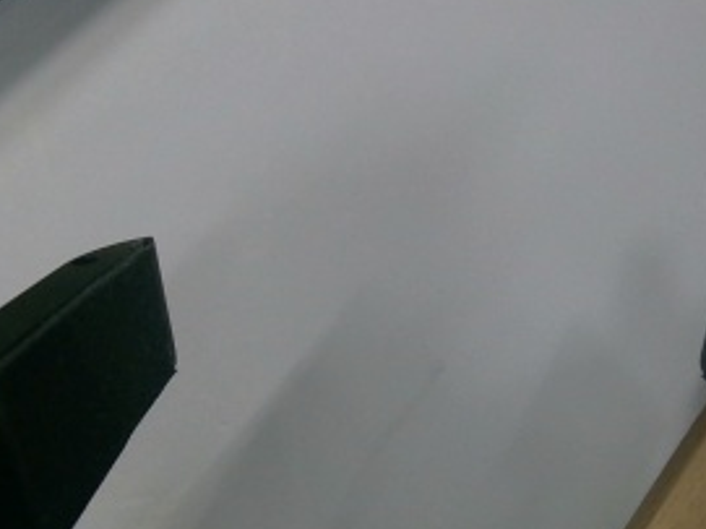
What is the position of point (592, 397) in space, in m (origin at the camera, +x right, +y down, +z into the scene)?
(0.048, 0.027, 0.110)

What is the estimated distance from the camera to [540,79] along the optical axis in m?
0.145

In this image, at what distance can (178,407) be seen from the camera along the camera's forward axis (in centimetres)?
12.8

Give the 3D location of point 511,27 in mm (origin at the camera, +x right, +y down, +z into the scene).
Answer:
(44, -66, 155)

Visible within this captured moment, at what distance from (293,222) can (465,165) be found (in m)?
0.045

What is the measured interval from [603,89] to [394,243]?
67mm

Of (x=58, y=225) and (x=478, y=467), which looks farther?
(x=58, y=225)

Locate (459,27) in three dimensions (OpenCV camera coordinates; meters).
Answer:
(0.030, -0.067, 0.159)

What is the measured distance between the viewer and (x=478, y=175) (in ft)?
0.451

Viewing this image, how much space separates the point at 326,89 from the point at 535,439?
4.20 inches

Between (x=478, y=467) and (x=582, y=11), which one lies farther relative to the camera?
(x=582, y=11)

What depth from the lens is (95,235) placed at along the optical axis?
15.5cm

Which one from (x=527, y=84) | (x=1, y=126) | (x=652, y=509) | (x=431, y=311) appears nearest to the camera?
(x=652, y=509)

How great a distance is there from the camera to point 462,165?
140mm

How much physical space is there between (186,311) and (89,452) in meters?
0.065

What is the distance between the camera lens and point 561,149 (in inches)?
5.33

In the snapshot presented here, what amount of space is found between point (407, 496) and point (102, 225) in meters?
0.106

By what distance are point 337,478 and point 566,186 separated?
84mm

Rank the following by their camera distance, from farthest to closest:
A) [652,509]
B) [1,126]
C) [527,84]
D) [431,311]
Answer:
1. [1,126]
2. [527,84]
3. [431,311]
4. [652,509]

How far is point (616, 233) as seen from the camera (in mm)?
123

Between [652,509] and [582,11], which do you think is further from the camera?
[582,11]

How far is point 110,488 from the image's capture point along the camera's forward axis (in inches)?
4.89

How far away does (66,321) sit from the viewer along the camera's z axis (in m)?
0.072
